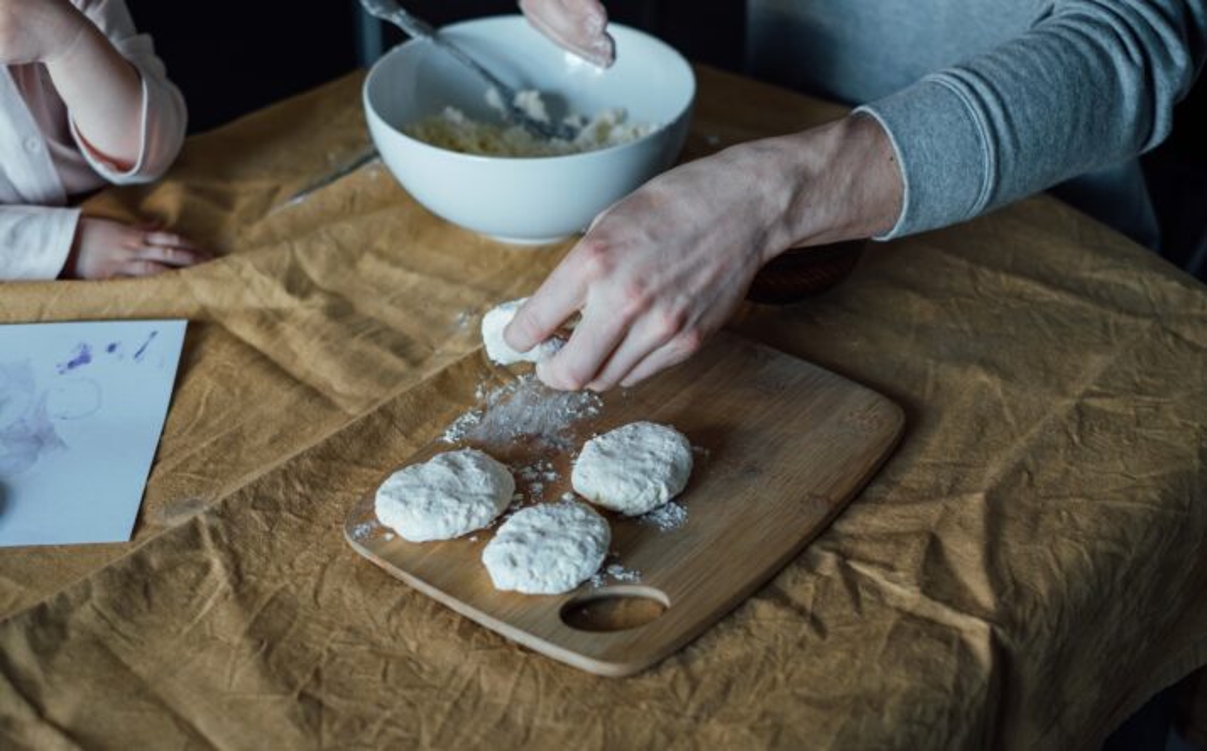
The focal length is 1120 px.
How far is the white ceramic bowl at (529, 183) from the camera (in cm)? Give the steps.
Edge pixels: (365, 121), (690, 121)
Actual span ≈ 36.7 cm
Span in pixels = 690 - 365 = 325 px
Depth = focal length · actual span / span in pixels = 1120 · 36.7 / 325 = 126.5 cm
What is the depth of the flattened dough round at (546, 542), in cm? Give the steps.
Edge pixels: (482, 550), (609, 550)
Actual span ≈ 9.2 cm
Span in pixels = 609 - 482 = 127 px
Depth = focal length · actual span / span in pixels = 1120 · 9.2 / 127 = 81.1 cm
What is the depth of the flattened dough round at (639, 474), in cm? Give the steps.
Edge pixels: (571, 470), (692, 470)
Actual span ≈ 9.5 cm
Span in pixels = 692 - 571 = 121 px
Depth = focal length · actual span / span in pixels = 1120 · 9.5 / 121 = 87.9 cm
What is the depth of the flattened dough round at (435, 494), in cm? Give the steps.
Edge pixels: (377, 521), (512, 473)
Actual span ≈ 11.0 cm
Span in pixels = √((512 - 377)² + (521 - 473)²) = 143 px
Depth = focal length · actual span / span in pixels = 1120 · 11.0 / 143 = 86.2 cm
